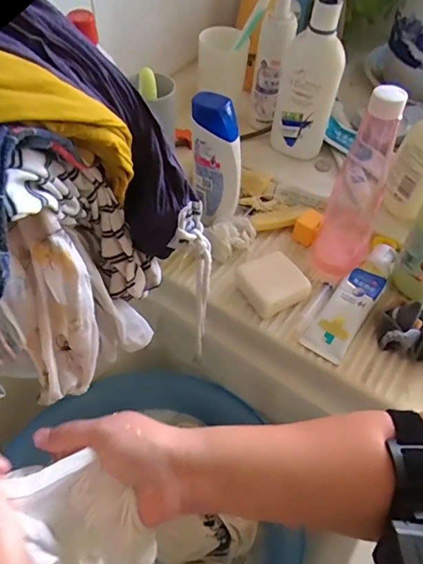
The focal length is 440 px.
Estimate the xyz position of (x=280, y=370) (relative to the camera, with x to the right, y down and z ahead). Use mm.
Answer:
(79, 103, 499)

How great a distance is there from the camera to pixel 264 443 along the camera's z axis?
298 mm

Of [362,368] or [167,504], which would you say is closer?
[167,504]

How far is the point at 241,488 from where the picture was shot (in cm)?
29.0

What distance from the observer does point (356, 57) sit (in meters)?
0.766

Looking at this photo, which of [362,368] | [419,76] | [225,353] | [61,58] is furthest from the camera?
[419,76]

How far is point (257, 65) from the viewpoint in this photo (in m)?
0.625

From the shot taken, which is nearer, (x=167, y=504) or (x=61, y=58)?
(x=61, y=58)

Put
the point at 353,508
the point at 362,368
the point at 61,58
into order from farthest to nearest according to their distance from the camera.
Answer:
the point at 362,368 > the point at 353,508 > the point at 61,58

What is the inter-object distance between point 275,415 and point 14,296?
38.8 centimetres

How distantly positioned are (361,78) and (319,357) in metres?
0.549

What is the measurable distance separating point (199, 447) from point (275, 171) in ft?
1.579

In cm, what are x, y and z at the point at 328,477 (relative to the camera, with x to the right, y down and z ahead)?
(7.8, 13.0, 28.3)

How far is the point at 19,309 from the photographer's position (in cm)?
27.1

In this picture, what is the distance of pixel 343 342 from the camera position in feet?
1.531

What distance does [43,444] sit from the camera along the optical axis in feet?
1.015

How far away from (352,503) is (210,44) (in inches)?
22.89

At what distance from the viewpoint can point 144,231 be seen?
0.321 meters

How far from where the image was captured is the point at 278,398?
1.728ft

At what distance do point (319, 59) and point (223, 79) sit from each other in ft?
0.524

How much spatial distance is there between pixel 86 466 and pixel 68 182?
7.36 inches

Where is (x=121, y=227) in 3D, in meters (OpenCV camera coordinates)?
(-0.064, -0.038, 0.309)

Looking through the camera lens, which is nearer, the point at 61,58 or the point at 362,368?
the point at 61,58
